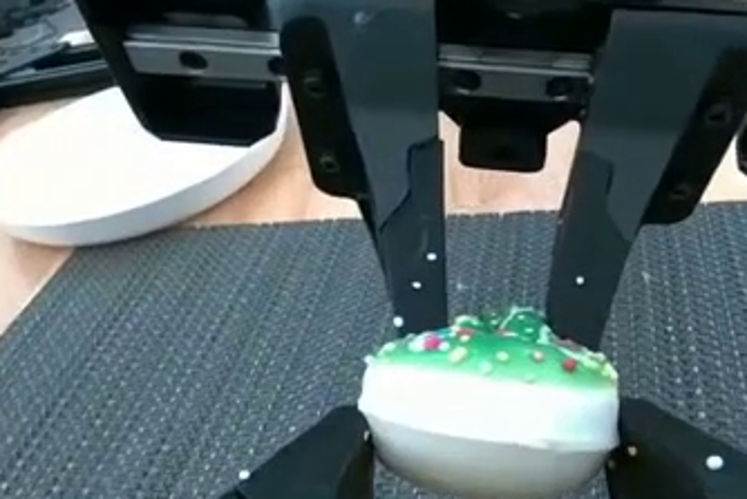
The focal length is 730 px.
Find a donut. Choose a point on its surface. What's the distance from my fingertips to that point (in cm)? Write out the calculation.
Where the fingertips would meet: at (484, 419), depth: about 11.0 cm
Donut: at (488, 403), depth: about 9.5 cm
Forward = object depth - fingertip depth = 9.5 - 11.0 = -1.5 cm
Right of the fingertips: about -0.1 cm
Down from the fingertips: about -0.5 cm
Distance = sqrt(forward^2 + right^2 + down^2) = sqrt((-1.5)^2 + (-0.1)^2 + (-0.5)^2) = 1.6 cm
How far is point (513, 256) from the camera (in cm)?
32.5
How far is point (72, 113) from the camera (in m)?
0.502
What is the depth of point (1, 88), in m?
0.593
